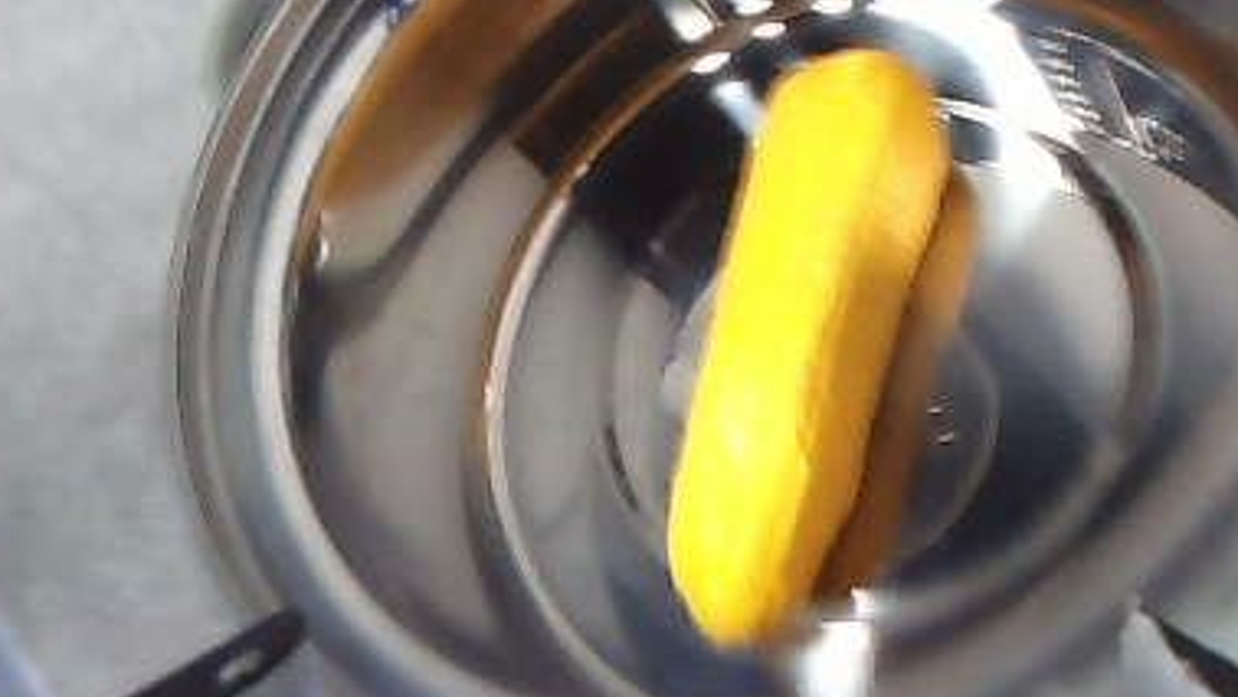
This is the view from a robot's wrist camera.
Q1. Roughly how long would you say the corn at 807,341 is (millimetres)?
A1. 131 millimetres

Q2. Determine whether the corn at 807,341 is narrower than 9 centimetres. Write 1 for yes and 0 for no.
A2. 1

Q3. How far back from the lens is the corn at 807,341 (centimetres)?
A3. 29.6 centimetres

